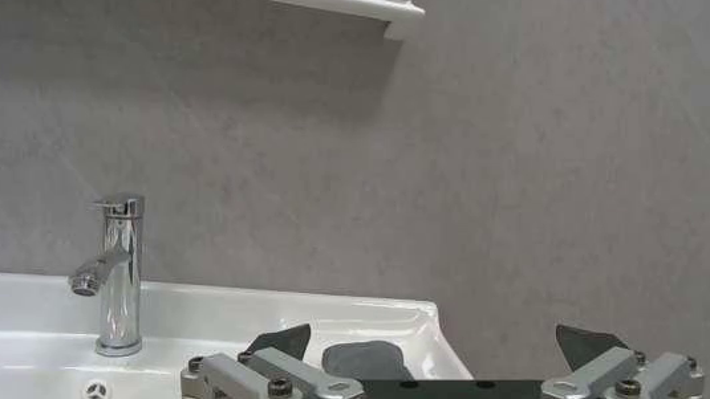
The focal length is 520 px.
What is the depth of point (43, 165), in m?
0.653
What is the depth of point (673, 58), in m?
0.808
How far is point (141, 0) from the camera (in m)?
0.654
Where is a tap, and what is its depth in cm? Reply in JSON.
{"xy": [98, 272], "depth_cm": 52.9}
